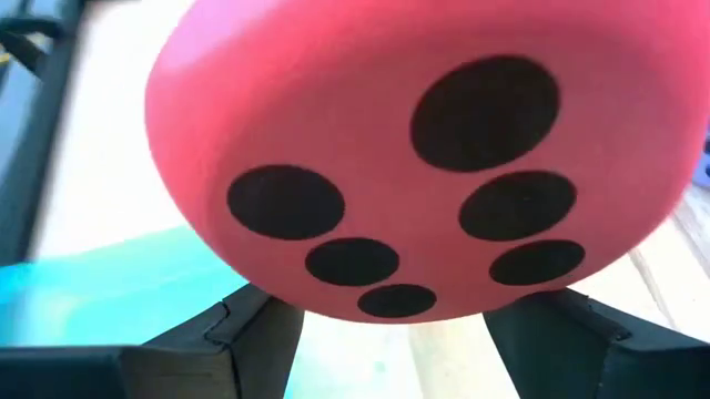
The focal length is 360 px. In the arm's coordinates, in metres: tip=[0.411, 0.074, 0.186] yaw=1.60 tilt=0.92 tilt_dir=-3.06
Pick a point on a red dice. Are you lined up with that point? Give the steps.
Red dice: pixel (427, 155)
Going straight down, the gripper lands at: (389, 362)
Error right in the image ~ 0.004 m
Error up in the image ~ -0.010 m (measured in the arm's xy plane; from this camera angle, the point appears above the landing spot)
Image right, in the arm's axes = (cos(yaw), sin(yaw)) = (cos(1.60), sin(1.60)) = (-0.029, 1.000)
Image up, in the arm's axes = (-sin(yaw), cos(yaw)) = (-1.000, -0.029)
Move = error right * image right + error up * image up = 0.004 * (-0.029, 1.000) + (-0.010) * (-1.000, -0.029) = (0.010, 0.004) m
Goal = tip + move = (0.411, 0.074) + (0.010, 0.004) = (0.421, 0.078) m
Length of the move = sqrt(0.010**2 + 0.004**2) = 0.011 m
Lined up (within 0.02 m)? 0.011 < 0.02, so yes
